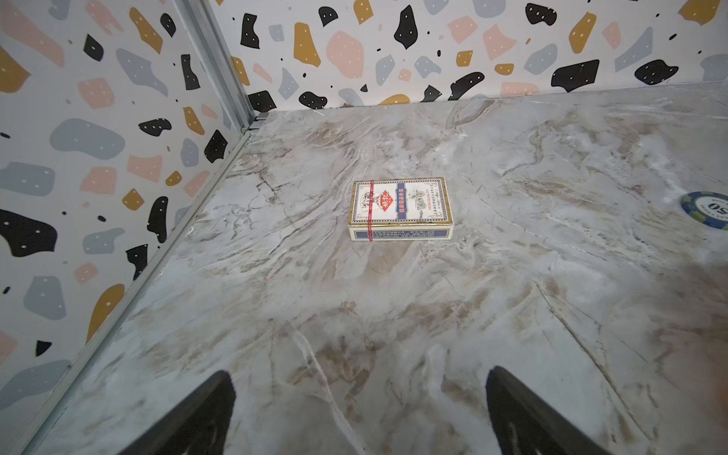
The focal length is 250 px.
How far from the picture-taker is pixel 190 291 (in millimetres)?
224

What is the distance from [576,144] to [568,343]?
220 mm

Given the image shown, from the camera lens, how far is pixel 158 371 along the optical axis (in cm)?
18.5

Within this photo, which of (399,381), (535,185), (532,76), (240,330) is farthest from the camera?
(532,76)

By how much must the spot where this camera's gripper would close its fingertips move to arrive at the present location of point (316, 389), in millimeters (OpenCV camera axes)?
(-28, 41, 68)

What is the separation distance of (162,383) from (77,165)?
22.6cm

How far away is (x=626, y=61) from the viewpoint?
1.143 feet

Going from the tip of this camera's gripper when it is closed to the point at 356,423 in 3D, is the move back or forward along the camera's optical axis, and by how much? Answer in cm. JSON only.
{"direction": "forward", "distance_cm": 5.4}

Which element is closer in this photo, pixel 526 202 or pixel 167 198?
pixel 526 202

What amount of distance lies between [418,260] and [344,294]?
0.066m

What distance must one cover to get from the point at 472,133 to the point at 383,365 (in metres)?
0.275

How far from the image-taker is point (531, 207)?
23.1 centimetres

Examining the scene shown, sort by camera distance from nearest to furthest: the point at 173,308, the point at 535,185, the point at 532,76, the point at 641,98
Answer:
the point at 173,308, the point at 535,185, the point at 641,98, the point at 532,76

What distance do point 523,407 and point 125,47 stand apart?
453 mm

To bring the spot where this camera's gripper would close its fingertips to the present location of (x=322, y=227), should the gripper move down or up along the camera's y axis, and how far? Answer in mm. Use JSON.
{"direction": "up", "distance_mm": 59}

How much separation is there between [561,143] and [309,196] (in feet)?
0.927

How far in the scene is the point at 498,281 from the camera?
191mm

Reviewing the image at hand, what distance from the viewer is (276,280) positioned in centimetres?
21.9

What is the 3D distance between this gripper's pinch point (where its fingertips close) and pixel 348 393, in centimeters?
7.6

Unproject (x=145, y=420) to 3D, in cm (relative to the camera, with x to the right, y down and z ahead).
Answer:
(-14.0, 11.2, 16.6)

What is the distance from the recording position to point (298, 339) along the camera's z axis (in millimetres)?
185

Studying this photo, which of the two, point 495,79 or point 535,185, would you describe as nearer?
point 535,185

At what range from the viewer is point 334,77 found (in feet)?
1.360

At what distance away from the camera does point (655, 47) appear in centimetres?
33.3

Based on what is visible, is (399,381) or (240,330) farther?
(240,330)

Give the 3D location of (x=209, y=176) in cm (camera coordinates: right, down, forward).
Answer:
(-24.2, -9.2, 41.1)

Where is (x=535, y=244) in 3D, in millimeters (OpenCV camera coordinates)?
(142, 6, 206)
